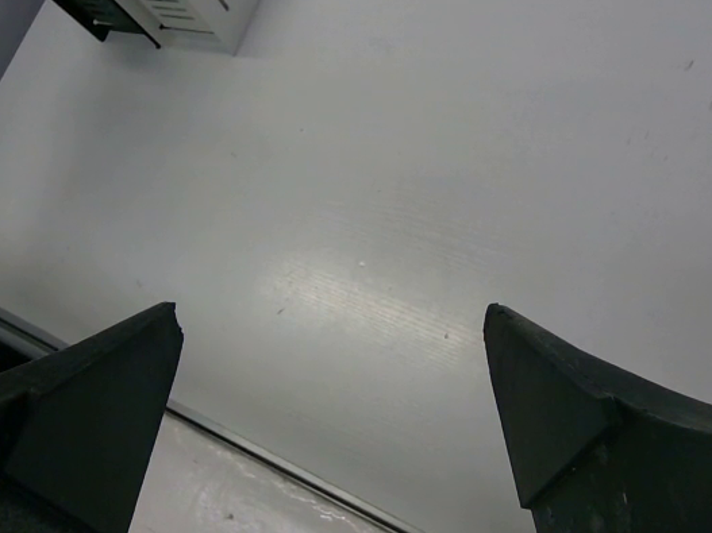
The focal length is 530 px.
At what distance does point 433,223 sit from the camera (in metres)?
0.440

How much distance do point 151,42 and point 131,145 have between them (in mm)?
138

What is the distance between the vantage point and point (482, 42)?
0.471 metres

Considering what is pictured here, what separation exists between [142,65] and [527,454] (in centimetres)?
64.6

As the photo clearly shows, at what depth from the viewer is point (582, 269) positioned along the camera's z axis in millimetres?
391

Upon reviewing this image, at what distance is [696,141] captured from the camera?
1.272 ft

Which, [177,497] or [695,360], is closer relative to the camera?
[695,360]

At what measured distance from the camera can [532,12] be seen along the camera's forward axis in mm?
462

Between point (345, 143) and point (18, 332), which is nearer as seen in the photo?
point (345, 143)

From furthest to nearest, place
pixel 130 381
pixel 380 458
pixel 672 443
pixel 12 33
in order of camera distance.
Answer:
pixel 12 33, pixel 380 458, pixel 130 381, pixel 672 443

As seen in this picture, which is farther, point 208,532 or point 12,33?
point 12,33

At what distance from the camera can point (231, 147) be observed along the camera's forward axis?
0.537m

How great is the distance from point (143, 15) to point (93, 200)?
21.3 cm

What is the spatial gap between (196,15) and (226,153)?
0.470 ft

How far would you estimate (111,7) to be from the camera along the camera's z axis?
57.6 centimetres

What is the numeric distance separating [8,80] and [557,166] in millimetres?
717

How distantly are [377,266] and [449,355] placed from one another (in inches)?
3.73

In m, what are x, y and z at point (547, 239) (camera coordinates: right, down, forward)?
(0.147, -0.021, 0.405)

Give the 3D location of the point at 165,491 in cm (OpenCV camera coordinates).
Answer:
(-16.2, 19.1, 45.1)

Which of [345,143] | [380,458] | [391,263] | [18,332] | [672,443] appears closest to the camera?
[672,443]

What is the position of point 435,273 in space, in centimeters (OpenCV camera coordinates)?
(6.4, 0.5, 42.8)

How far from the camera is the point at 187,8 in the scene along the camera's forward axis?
52.1 cm

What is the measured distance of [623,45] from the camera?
1.399ft
